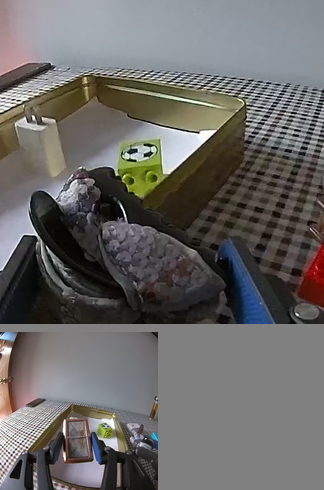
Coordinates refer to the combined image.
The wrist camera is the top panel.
<question>Quick question, how long is the white charger plug at [41, 143]?</question>
<answer>2.2 inches</answer>
<question>What's the depth of the tray at [215, 109] in this frame?</question>
<answer>11.8 inches</answer>
<question>If I'm looking through this camera, how far away is the patterned cloth cover at [126, 265]?</question>
<answer>3.7 inches</answer>
